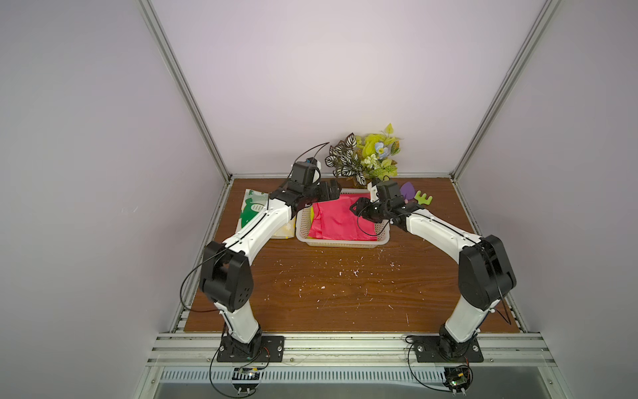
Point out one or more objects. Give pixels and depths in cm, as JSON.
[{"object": "aluminium front rail", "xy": [393, 349], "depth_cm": 76.0}]
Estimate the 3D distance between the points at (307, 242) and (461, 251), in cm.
58.1
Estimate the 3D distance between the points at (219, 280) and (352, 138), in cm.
70.9
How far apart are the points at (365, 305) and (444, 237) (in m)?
0.429
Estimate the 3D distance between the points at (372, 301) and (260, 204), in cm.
59.6
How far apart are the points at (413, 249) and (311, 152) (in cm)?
59.6
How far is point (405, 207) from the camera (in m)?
0.679
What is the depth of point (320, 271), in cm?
91.9
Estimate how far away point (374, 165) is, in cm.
94.4
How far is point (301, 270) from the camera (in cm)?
92.0
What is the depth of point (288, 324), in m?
0.807
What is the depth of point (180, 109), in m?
0.928
